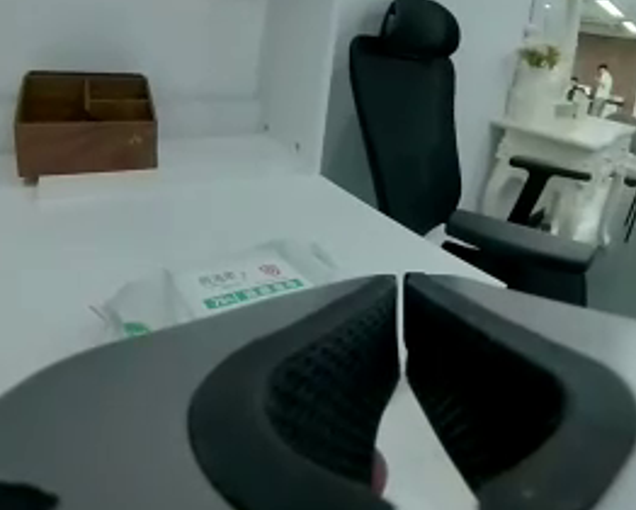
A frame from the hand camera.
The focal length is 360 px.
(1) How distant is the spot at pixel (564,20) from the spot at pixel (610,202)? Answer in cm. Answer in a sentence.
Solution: The distance of the spot at pixel (610,202) from the spot at pixel (564,20) is about 112.4cm.
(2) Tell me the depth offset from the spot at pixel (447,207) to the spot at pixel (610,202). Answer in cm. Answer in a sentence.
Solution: In this image, the spot at pixel (610,202) is behind the spot at pixel (447,207) by roughly 70.2cm.
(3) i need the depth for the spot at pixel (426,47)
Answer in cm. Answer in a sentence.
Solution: The distance between the lens and the spot at pixel (426,47) is 79.3cm.
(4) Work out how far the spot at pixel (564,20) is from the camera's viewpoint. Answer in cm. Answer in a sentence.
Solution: The camera depth at the spot at pixel (564,20) is 138.3cm.
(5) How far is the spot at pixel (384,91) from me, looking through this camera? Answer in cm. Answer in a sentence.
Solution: The spot at pixel (384,91) sits 73.6cm from the camera.
